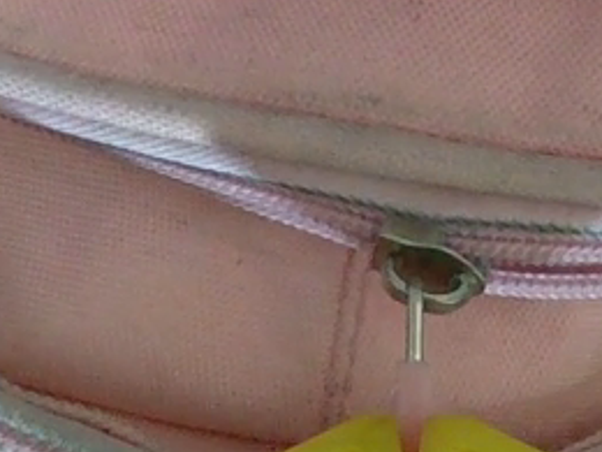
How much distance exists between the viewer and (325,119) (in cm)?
9.7

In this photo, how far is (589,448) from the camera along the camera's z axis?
10.9cm

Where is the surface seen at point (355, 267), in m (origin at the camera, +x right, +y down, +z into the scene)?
(0.007, 0.005, 0.110)

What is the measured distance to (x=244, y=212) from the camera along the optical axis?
0.110 meters

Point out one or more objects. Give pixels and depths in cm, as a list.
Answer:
- student bag [353,40]: 9.7 cm

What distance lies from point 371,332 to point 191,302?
0.022 m

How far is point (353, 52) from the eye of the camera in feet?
0.318

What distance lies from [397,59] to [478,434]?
39 millimetres

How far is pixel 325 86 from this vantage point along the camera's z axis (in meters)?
0.097

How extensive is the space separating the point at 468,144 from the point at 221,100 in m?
0.027

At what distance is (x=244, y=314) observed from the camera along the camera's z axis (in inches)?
4.39

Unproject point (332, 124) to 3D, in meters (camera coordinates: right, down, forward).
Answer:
(0.003, -0.011, 0.097)

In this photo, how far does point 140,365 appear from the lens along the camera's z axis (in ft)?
0.368

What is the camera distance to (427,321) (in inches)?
4.31

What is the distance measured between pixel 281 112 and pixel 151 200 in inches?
0.85
